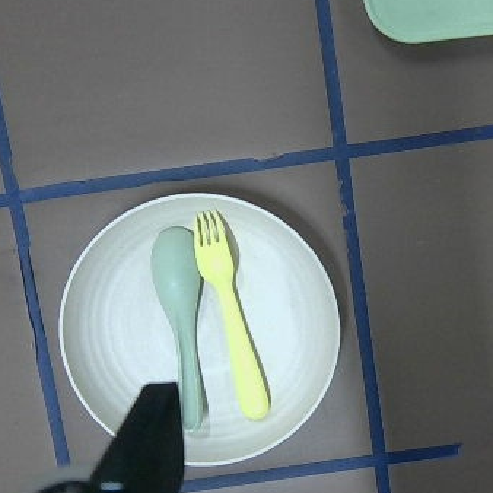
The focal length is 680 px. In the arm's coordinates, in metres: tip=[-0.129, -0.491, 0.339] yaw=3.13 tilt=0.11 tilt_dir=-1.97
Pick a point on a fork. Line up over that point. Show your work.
Fork: pixel (212, 248)
Where the gripper would land: (343, 236)
Error right in the picture ≈ -0.093 m
Error up in the picture ≈ -0.005 m
Picture right, in the arm's axes = (cos(yaw), sin(yaw)) = (cos(3.13), sin(3.13)) = (-1.000, 0.012)
Picture up, in the arm's axes = (-sin(yaw), cos(yaw)) = (-0.012, -1.000)
Move = error right * picture right + error up * picture up = -0.093 * (-1.000, 0.012) + (-0.005) * (-0.012, -1.000) = (0.093, 0.004) m
Goal = tip + move = (-0.129, -0.491) + (0.093, 0.004) = (-0.036, -0.487) m
Length of the move = sqrt(0.093^2 + 0.004^2) = 0.093 m
Lined up already (within 0.02 m)? 0.093 >= 0.02, so no
